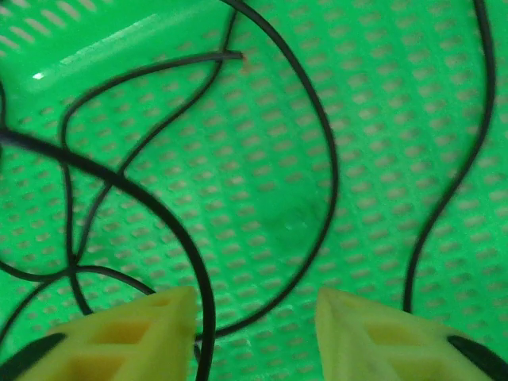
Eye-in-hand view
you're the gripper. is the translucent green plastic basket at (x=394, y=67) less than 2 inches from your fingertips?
No.
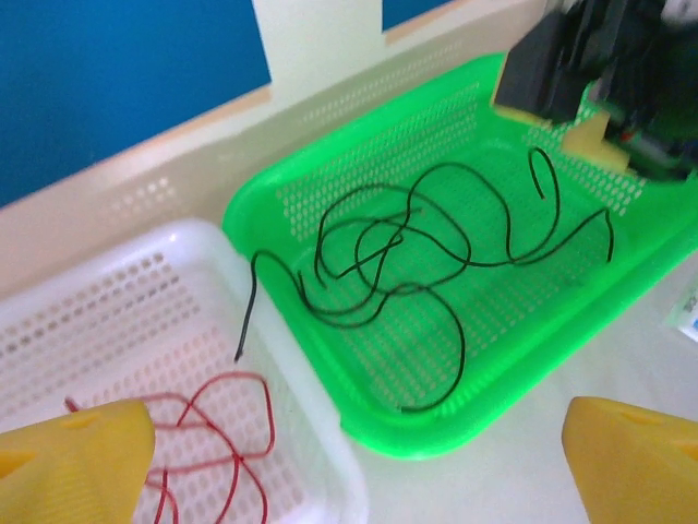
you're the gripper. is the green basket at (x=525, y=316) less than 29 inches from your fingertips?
Yes.
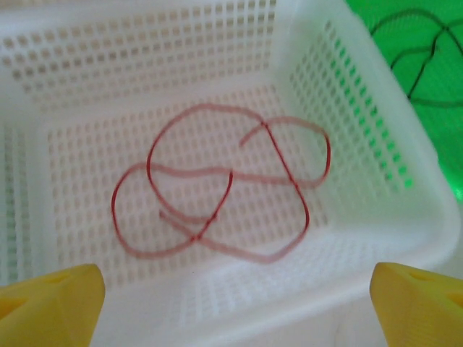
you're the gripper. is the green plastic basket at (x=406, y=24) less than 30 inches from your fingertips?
Yes.
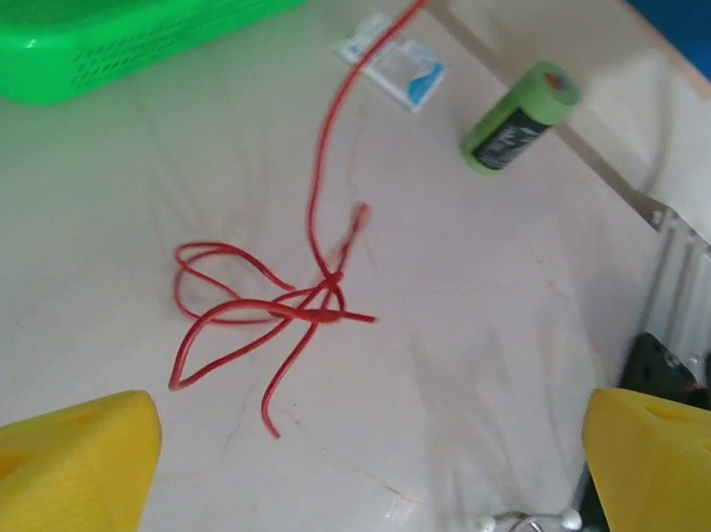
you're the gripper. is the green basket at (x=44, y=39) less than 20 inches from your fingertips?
Yes.
